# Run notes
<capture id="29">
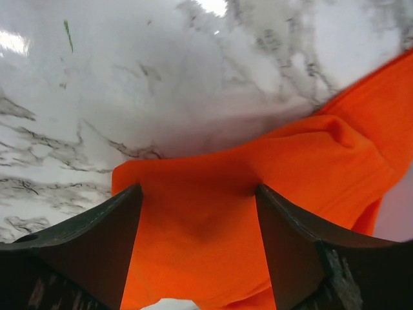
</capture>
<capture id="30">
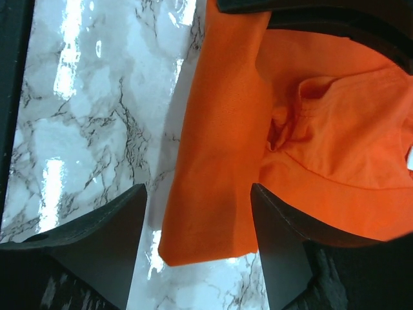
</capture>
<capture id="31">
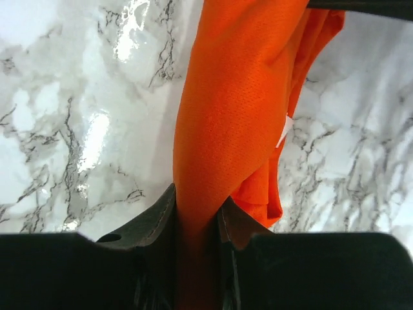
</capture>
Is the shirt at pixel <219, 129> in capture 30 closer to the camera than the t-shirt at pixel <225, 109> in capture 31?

no

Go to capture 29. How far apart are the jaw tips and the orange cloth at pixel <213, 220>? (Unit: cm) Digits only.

2.3

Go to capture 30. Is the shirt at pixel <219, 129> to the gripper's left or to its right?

right

